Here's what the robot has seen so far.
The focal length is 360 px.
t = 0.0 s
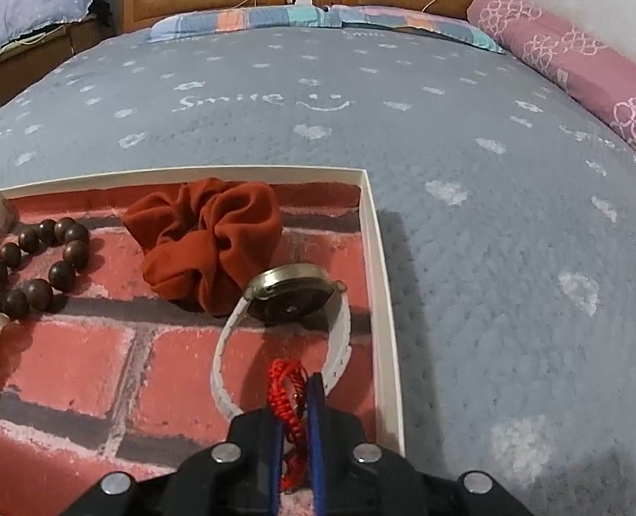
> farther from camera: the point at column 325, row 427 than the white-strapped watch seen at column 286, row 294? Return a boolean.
false
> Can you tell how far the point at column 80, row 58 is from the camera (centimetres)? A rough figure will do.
95 centimeters
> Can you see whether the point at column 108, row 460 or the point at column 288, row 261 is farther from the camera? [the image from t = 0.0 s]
the point at column 288, row 261
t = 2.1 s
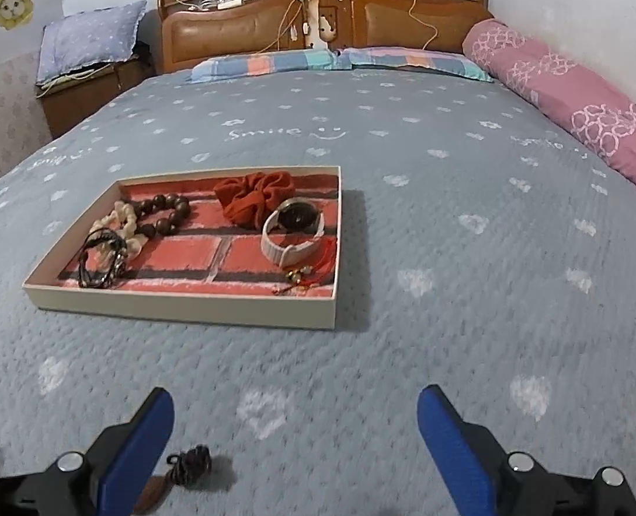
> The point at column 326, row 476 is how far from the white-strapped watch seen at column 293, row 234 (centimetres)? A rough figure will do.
25 centimeters
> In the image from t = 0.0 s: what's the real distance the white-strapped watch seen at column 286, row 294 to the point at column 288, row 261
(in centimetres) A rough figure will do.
6 centimeters
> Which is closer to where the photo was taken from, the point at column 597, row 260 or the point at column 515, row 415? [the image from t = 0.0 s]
the point at column 515, row 415
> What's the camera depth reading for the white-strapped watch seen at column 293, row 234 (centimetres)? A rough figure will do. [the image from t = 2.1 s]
39 centimeters
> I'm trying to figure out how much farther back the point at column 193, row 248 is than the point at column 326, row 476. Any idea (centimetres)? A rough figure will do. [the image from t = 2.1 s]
18 centimeters
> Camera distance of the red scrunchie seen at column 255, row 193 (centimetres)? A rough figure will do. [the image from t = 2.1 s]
39 centimeters
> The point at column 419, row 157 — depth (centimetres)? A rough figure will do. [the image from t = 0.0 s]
33 centimeters
